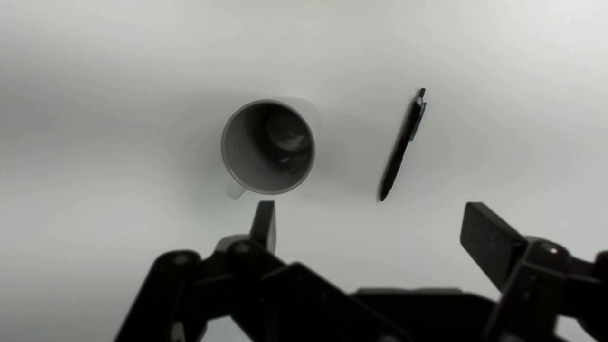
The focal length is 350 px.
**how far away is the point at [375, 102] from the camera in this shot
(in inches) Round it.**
16

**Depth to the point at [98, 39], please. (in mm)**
425

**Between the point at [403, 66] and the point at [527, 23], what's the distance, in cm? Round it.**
13

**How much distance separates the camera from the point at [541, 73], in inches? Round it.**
15

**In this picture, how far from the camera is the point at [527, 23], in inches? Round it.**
14

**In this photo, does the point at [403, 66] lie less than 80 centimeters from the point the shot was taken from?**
Yes

